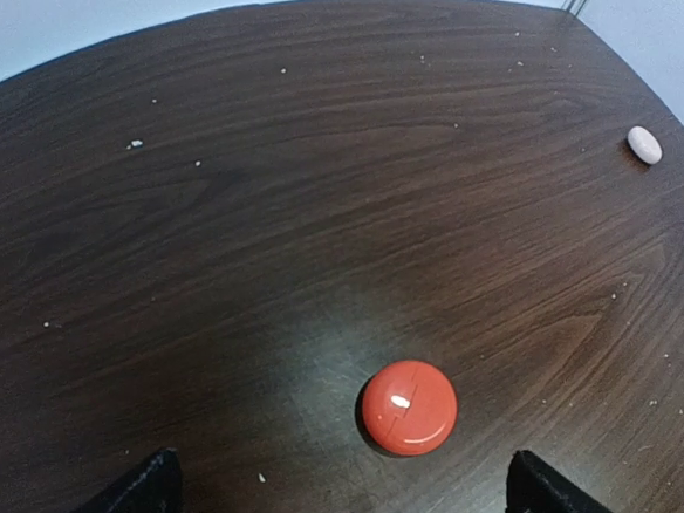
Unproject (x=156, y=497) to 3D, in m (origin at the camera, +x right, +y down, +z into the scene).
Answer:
(-0.044, 0.056, 0.074)

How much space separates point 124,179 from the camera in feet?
0.78

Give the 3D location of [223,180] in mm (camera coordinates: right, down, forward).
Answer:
(-78, -50, 248)

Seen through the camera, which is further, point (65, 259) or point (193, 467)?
point (65, 259)

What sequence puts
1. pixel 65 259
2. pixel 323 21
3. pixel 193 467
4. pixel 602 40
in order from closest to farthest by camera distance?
pixel 193 467 → pixel 65 259 → pixel 323 21 → pixel 602 40

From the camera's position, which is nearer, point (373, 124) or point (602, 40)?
point (373, 124)

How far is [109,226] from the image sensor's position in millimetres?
220

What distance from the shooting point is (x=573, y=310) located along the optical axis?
246 mm

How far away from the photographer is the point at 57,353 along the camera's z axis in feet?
0.58

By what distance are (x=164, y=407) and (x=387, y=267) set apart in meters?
0.15

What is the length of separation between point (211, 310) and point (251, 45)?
0.26 meters

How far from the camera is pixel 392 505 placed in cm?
17.3

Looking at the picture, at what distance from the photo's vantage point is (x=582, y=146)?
340 millimetres

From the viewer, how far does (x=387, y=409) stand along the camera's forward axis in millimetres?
178

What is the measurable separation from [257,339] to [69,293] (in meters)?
0.12

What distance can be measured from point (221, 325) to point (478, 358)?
0.15 metres

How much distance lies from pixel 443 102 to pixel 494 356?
0.730ft

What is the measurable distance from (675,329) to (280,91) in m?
0.40

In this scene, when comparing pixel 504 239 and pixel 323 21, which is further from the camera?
pixel 323 21

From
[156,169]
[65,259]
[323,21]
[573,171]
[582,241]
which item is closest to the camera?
[65,259]

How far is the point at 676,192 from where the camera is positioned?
1.156 ft

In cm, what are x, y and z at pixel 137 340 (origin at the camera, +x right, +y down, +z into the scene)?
(-11.1, 4.5, 19.1)

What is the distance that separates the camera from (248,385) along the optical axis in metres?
0.19
